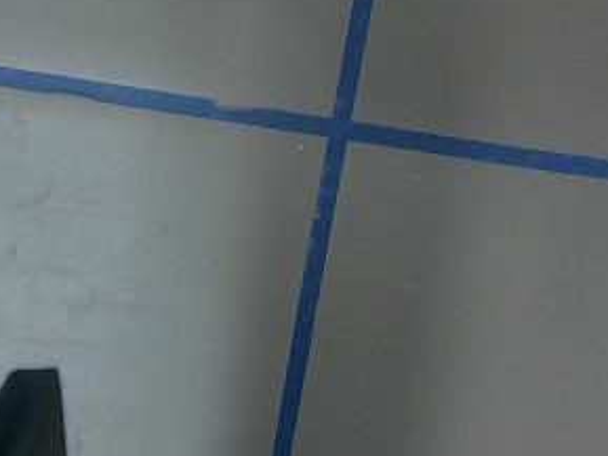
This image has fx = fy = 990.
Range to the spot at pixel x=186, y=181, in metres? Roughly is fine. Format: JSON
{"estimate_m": 0.49}
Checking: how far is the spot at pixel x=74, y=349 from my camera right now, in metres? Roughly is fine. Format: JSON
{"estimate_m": 0.50}
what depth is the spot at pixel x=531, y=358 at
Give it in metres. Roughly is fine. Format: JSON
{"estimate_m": 0.53}
